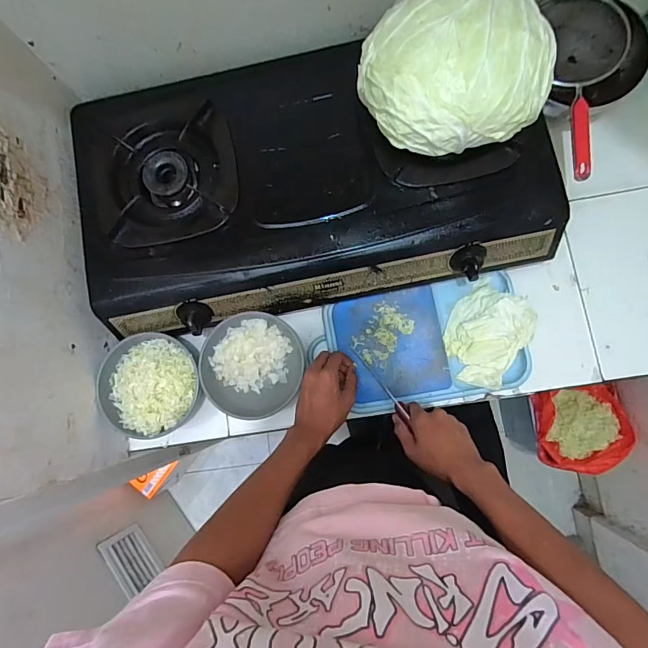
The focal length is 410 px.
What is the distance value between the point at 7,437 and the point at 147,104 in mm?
503

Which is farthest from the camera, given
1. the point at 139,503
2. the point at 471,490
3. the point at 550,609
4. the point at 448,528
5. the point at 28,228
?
the point at 139,503

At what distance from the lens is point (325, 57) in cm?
62.9

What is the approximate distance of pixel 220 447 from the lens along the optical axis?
151.7 centimetres

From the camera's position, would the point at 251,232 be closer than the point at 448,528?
No

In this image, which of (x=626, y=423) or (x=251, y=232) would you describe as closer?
(x=251, y=232)

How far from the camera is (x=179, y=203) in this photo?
2.143 ft

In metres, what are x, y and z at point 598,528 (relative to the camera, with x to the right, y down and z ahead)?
(0.803, 0.599, 1.208)

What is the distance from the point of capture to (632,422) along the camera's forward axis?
42.18 inches

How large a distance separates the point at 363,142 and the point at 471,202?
0.181m

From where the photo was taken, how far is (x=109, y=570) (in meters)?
1.073

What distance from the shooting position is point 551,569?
392mm

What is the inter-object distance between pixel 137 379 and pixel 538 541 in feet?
1.884

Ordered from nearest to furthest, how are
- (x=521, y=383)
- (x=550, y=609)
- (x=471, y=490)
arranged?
(x=550, y=609), (x=471, y=490), (x=521, y=383)

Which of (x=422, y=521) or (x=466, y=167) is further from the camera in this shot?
(x=466, y=167)

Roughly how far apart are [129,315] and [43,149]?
27.3 centimetres

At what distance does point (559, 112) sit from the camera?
71.2 cm

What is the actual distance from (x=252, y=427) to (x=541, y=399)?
0.780 m

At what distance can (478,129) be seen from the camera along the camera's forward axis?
0.502 metres

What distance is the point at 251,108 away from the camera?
0.629 m

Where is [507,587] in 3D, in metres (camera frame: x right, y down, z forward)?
(0.139, 0.199, 0.312)

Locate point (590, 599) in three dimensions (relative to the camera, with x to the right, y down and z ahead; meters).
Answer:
(0.235, 0.243, 0.364)

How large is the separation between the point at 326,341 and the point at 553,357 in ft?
1.233
